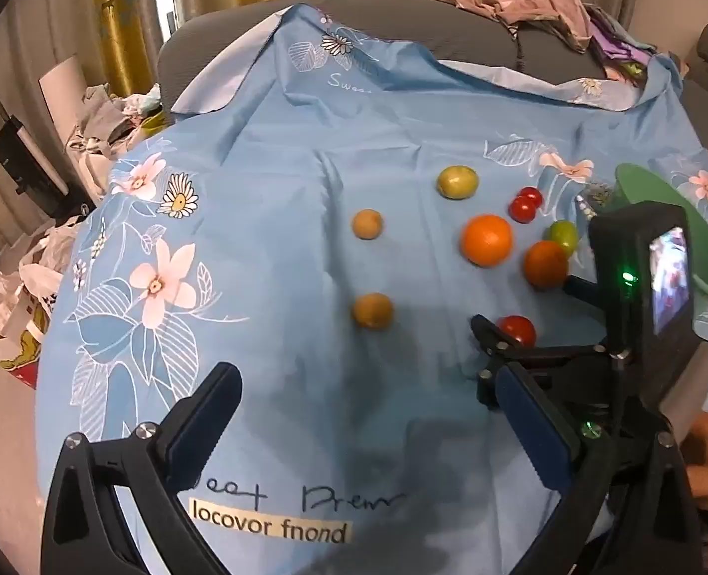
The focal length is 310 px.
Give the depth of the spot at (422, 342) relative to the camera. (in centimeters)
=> That's 21.2 centimeters.
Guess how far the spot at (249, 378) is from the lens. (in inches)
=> 7.7 inches.
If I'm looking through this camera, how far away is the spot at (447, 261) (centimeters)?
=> It's roughly 25.4 centimeters from the lens.
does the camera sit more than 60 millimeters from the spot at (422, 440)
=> Yes.
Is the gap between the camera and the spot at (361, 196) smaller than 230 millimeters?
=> No.
